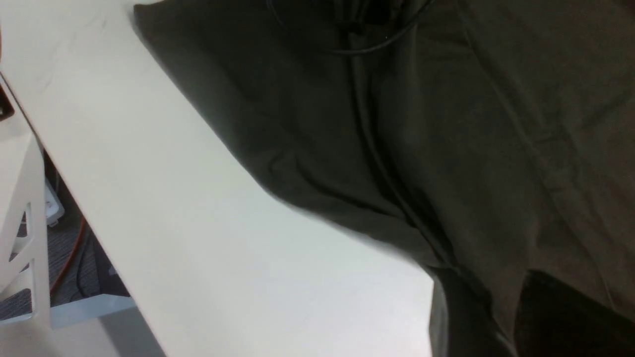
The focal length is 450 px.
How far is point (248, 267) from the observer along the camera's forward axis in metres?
0.357

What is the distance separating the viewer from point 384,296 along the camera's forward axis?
352mm

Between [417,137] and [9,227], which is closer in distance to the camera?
[417,137]

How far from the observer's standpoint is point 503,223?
36.3cm

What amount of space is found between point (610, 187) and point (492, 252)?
13.2cm

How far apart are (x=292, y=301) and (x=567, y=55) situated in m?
0.349

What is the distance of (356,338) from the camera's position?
34.1 centimetres

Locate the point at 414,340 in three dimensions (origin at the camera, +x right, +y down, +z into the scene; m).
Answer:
(0.066, 0.117, 0.341)

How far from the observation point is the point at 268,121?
39.6cm

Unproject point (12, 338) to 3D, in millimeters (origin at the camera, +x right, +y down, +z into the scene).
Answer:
(-326, 158, 465)

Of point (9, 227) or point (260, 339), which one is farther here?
point (9, 227)

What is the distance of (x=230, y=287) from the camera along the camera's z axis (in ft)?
1.153

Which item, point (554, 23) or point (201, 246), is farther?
point (554, 23)

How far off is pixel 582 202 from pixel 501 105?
10.8 cm

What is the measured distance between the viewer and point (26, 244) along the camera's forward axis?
454 millimetres

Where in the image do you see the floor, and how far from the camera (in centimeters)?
(15, 305), 49.7 centimeters

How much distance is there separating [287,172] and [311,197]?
0.030 m

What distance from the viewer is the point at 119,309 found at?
704 mm
